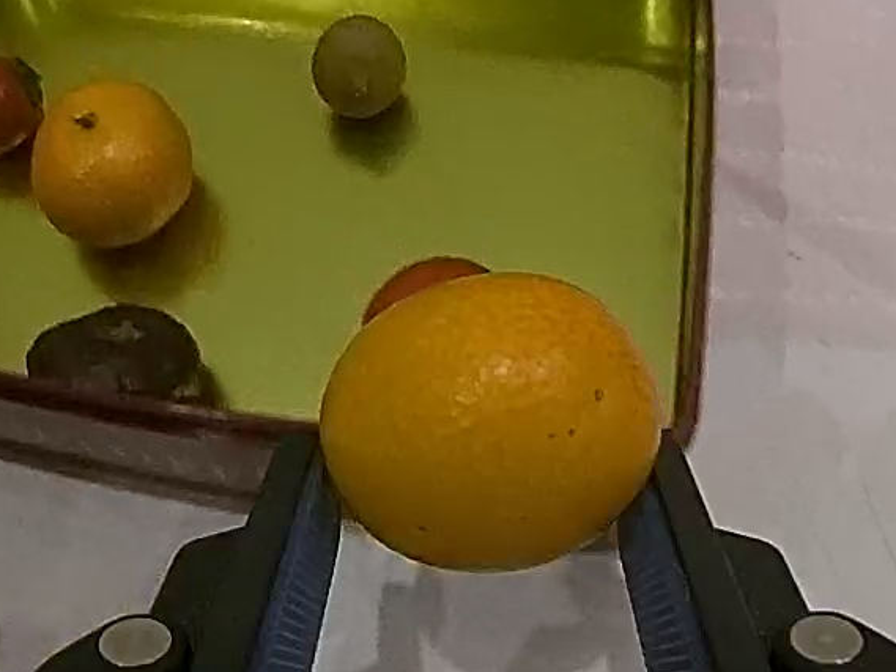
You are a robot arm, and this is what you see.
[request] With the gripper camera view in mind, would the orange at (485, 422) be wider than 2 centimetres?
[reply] Yes.
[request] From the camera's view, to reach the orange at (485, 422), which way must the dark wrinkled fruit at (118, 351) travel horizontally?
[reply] Right.
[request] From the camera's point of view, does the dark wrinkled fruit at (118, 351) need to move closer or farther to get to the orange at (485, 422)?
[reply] Closer.
